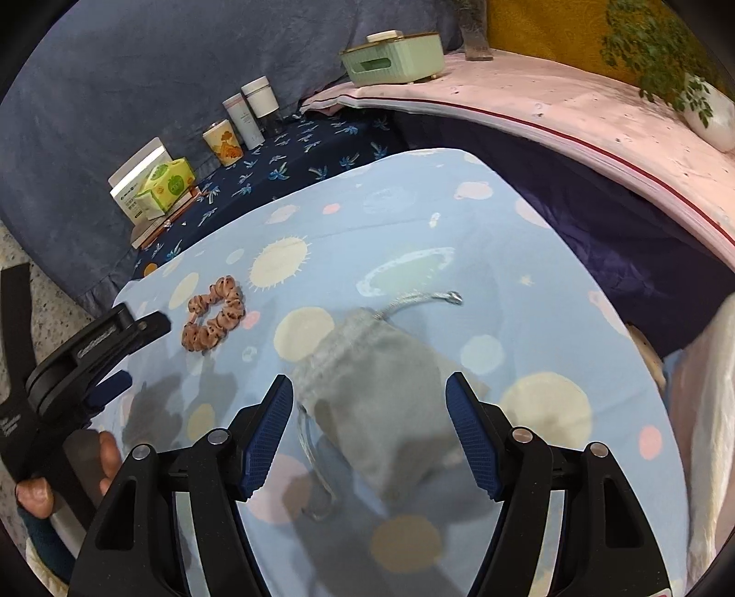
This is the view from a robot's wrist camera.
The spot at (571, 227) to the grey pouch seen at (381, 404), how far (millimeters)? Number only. 527
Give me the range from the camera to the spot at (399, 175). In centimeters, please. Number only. 28.5
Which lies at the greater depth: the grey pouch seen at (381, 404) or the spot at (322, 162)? spot at (322, 162)
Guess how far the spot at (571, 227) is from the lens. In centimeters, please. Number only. 43.5
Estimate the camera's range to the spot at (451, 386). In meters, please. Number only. 0.108
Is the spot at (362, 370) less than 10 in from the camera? yep
